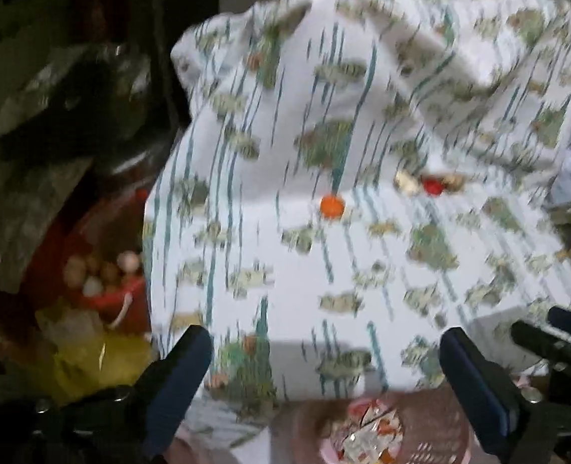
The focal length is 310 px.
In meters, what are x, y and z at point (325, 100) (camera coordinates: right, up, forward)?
(0.037, 0.134, 0.292)

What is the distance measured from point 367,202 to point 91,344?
18.19 inches

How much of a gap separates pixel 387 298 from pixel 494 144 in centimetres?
33.1

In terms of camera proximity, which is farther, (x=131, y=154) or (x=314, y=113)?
(x=131, y=154)

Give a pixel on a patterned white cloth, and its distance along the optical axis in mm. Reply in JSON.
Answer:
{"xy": [365, 261], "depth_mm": 340}

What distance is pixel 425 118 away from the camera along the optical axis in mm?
377

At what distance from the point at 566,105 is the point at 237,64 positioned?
0.518 metres

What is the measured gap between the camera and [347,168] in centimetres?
38.0

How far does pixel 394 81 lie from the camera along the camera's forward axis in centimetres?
29.4

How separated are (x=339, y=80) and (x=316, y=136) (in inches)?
2.80

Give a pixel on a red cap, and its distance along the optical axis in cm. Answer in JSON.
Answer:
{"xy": [433, 185], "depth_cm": 41.7}

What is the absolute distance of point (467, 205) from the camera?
0.399m

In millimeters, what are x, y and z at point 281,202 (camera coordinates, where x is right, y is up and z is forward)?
(-5, 38, 402)

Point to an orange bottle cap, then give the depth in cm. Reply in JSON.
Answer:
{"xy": [332, 205], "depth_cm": 39.7}

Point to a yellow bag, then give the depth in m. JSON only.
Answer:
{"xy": [84, 356], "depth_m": 0.352}

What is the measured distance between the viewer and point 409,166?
0.402 m

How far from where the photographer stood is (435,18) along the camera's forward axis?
28.8 centimetres

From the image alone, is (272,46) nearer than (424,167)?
Yes

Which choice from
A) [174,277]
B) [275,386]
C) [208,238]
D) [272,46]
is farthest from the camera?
[208,238]

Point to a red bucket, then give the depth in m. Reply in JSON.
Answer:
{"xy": [119, 306], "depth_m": 0.423}

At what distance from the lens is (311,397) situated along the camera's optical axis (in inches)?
9.68

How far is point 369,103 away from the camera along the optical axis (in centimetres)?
30.6
